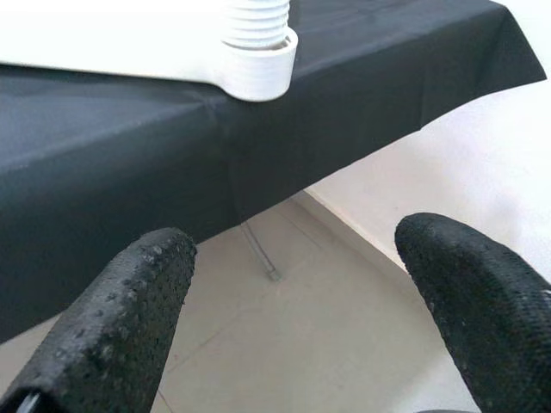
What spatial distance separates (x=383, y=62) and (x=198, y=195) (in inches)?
8.91

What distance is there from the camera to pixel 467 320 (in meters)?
0.07

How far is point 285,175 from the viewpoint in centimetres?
34.1

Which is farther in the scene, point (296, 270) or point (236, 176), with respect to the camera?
point (296, 270)

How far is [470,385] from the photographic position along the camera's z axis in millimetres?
73

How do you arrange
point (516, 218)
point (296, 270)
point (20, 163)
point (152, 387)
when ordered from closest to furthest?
point (152, 387) → point (20, 163) → point (516, 218) → point (296, 270)

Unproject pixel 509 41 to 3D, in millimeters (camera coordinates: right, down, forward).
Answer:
(294, -205, 443)

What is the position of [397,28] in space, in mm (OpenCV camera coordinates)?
(127, -186, 372)

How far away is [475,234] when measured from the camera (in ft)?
0.26

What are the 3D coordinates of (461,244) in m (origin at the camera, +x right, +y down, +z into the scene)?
(0.041, 0.009, 0.078)

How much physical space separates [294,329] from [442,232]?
84.1 centimetres

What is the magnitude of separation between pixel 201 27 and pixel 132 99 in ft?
0.25

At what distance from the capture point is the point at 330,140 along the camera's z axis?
0.36 metres

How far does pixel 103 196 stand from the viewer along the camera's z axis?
246mm

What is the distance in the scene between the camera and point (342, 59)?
1.046 feet

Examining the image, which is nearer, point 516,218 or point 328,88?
point 328,88

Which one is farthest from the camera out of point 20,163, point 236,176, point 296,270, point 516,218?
point 296,270

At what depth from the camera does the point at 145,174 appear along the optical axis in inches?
10.09

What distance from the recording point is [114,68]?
285mm

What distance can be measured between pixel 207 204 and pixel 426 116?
0.982 ft

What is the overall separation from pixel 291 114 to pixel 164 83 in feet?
0.36

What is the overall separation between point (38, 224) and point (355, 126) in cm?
29.4

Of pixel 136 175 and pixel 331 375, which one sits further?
pixel 331 375
